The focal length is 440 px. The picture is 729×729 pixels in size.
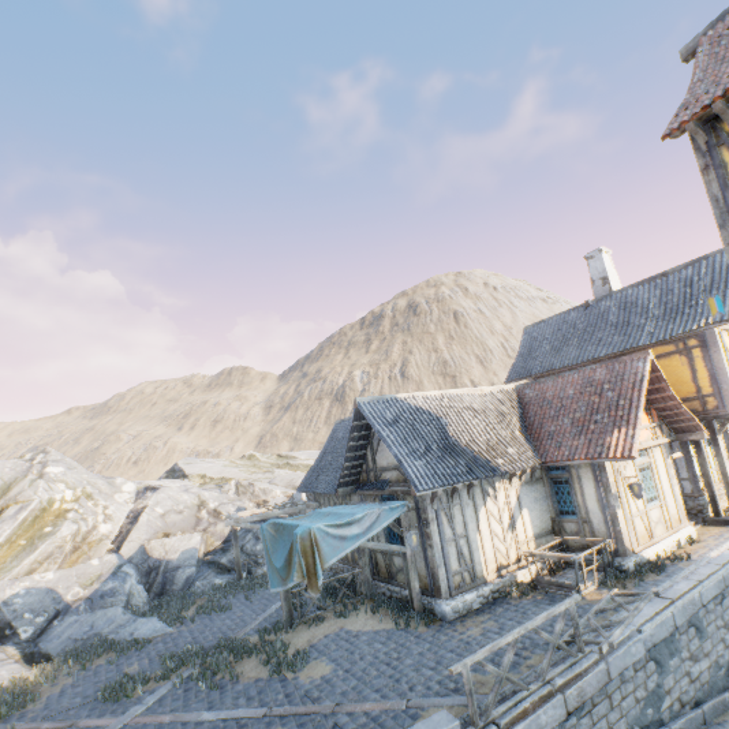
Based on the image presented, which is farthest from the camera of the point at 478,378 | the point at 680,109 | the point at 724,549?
the point at 478,378

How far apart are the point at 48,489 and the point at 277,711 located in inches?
686

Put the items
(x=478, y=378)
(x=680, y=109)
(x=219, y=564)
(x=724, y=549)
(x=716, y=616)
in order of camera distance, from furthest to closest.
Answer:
(x=478, y=378), (x=219, y=564), (x=724, y=549), (x=716, y=616), (x=680, y=109)

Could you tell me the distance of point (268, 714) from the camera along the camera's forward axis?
334 inches

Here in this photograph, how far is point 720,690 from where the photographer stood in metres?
9.84

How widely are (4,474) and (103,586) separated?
867cm

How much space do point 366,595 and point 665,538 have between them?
986 centimetres

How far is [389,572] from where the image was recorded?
1394 centimetres

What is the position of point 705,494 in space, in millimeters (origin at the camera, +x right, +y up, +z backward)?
(12968, -4996, -15793)

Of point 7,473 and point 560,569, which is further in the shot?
point 7,473

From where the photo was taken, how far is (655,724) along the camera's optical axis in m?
8.46

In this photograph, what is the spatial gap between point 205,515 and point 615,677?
20.9 m

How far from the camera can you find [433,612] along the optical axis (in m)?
11.6

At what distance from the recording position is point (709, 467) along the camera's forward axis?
51.2ft

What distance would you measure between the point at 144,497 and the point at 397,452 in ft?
58.0

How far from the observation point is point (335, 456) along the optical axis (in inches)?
772

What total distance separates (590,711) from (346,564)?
11.0 meters

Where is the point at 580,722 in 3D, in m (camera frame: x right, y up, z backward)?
(3.92, -6.50, -7.52)

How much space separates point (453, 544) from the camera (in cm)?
1230

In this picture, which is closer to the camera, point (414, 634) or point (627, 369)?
point (414, 634)

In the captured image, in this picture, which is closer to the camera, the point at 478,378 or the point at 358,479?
the point at 358,479

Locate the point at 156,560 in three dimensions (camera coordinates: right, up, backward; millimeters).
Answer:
(-9536, -9110, -20441)

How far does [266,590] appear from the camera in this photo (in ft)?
56.8
